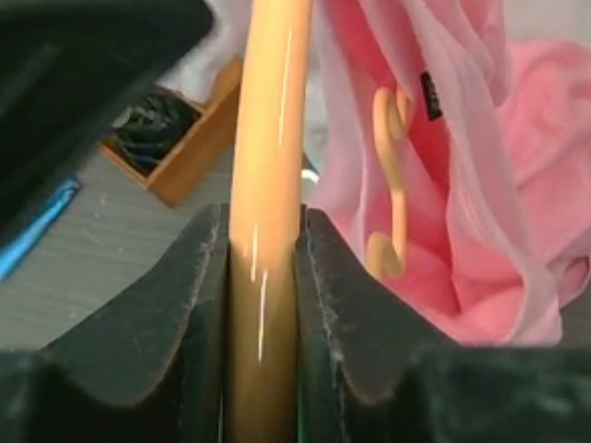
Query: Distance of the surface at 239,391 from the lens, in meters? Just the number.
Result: 0.112
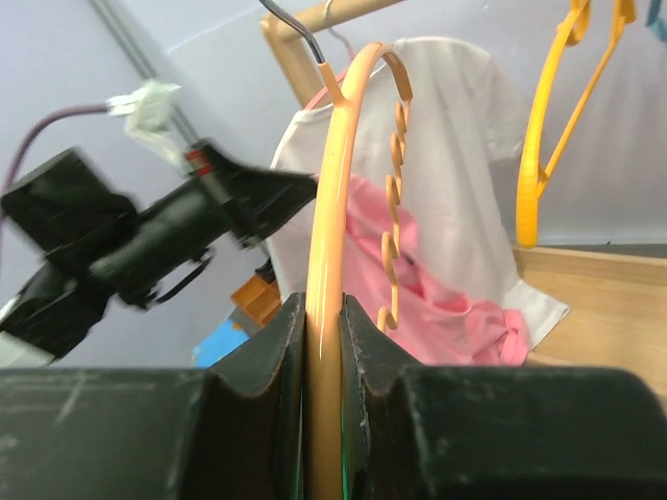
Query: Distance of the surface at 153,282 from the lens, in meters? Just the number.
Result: 0.356
